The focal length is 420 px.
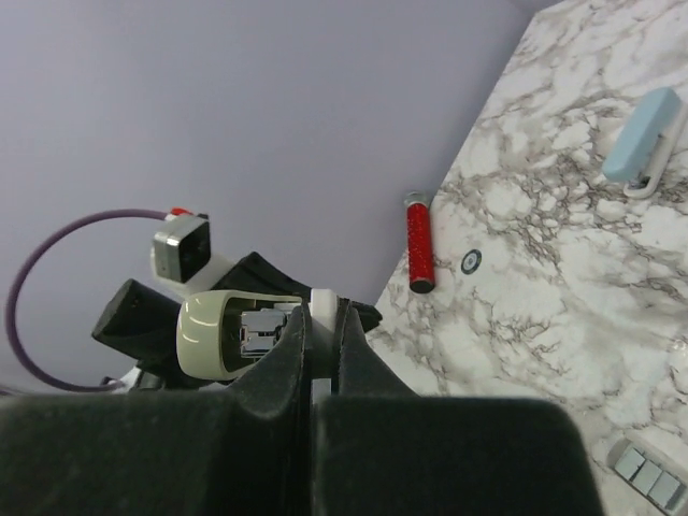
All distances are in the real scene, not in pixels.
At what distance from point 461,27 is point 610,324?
621 millimetres

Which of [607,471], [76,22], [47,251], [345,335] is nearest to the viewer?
[345,335]

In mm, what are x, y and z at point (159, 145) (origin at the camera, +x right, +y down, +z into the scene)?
(-314, -192, 703)

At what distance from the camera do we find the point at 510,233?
0.574 metres

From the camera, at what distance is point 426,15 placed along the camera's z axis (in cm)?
75.3

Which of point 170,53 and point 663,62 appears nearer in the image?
point 663,62

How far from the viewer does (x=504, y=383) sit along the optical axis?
0.475 meters

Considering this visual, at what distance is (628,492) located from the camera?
324mm

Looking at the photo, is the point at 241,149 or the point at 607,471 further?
the point at 241,149

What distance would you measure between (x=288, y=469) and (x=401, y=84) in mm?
806

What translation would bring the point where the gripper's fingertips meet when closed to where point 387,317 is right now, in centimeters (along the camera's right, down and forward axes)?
(8.1, 8.6, 62.7)

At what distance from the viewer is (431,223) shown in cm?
77.6

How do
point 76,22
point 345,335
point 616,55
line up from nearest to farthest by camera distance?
point 345,335 < point 616,55 < point 76,22

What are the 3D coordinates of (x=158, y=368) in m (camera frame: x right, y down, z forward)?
(-0.175, 0.100, 0.389)

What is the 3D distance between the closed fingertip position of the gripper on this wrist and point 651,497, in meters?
0.310

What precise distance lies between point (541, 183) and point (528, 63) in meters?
0.282

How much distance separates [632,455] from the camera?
33.2 centimetres

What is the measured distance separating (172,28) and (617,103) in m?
0.650

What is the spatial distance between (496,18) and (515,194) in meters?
0.408

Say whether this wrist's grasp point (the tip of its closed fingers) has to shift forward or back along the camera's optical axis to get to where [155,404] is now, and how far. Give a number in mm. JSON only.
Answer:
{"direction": "back", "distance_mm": 115}

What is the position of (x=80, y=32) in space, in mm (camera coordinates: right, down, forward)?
(-406, -346, 635)

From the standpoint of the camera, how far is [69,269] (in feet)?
2.299

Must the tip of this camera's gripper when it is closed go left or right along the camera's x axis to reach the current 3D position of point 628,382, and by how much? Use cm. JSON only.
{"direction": "right", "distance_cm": 24.7}

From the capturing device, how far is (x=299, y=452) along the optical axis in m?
0.058

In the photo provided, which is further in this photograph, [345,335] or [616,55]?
[616,55]

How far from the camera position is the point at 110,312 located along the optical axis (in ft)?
1.162

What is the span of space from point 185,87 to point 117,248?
29.3cm
